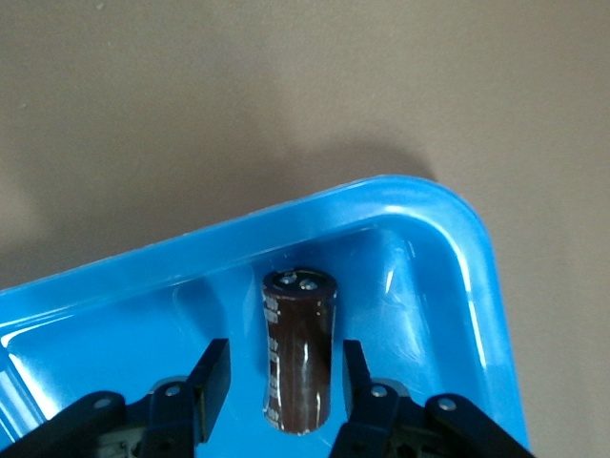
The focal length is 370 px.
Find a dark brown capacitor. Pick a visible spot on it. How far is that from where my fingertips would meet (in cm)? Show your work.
Where the fingertips would meet: at (284, 372), depth ≈ 16.4 cm
Dark brown capacitor: at (299, 353), depth ≈ 13.7 cm
Ahead = object depth - fingertip depth = 13.7 - 16.4 = -2.7 cm
Right of the fingertips ≈ 0.7 cm
Down from the fingertips ≈ -1.8 cm
Distance = sqrt(ahead^2 + right^2 + down^2) = sqrt((-2.7)^2 + 0.7^2 + (-1.8)^2) = 3.3 cm
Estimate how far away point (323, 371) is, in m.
0.143
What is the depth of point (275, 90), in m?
0.142
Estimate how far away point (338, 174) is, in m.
0.151
